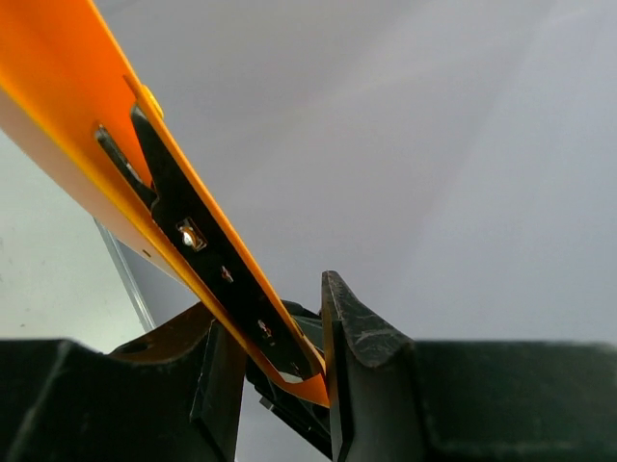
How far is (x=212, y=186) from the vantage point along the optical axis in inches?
26.22

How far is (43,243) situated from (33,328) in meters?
0.122

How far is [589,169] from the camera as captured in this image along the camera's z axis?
0.544m

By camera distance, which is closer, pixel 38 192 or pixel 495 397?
pixel 495 397

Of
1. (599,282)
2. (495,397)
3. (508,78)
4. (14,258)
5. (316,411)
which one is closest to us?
(495,397)

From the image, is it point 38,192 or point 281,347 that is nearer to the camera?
point 281,347

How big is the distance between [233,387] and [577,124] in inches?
24.62

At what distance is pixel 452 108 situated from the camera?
0.557m

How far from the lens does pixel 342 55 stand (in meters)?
0.573

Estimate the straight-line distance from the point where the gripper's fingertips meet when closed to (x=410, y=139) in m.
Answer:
0.493

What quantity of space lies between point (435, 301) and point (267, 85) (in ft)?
1.498

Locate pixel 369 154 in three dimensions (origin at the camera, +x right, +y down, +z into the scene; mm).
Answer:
(108, -127, 599)

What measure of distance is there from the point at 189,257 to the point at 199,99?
0.610 metres

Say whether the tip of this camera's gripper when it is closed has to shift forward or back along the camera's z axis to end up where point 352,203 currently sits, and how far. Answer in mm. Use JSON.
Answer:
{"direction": "forward", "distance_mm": 480}

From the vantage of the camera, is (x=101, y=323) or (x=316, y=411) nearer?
(x=316, y=411)

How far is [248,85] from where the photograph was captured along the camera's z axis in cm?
60.9

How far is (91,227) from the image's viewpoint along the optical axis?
0.628 metres

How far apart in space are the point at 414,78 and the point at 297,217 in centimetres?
28.4

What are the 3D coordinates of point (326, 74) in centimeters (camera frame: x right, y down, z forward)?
(3.9, -24.9, 58.5)

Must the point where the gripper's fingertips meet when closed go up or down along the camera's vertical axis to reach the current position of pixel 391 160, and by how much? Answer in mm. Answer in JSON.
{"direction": "up", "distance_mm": 134}

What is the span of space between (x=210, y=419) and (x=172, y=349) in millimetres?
19

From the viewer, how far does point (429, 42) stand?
0.540 metres

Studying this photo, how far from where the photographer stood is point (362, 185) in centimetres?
61.7

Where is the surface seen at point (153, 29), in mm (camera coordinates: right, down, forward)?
(-239, -334, 608)

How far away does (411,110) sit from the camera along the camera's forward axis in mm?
569

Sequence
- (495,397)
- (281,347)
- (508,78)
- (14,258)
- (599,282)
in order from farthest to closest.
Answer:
(599,282)
(508,78)
(14,258)
(281,347)
(495,397)

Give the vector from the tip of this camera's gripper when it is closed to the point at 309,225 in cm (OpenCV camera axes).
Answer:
(2.0, -3.3, 50.8)
